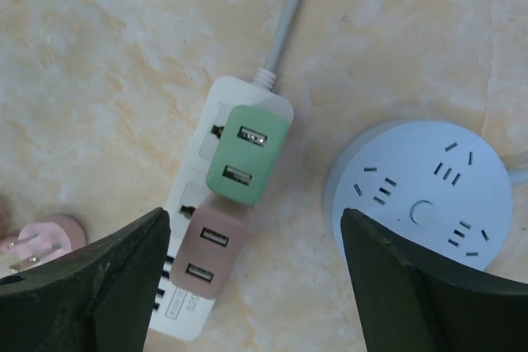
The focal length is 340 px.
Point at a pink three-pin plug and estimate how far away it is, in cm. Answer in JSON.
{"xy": [51, 237], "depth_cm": 21.0}
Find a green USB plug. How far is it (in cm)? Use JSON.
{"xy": [255, 130], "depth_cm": 14.3}
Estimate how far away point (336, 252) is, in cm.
23.3
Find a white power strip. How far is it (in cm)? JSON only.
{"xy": [181, 310], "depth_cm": 20.4}
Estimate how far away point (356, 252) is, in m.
0.13
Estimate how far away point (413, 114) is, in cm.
21.9
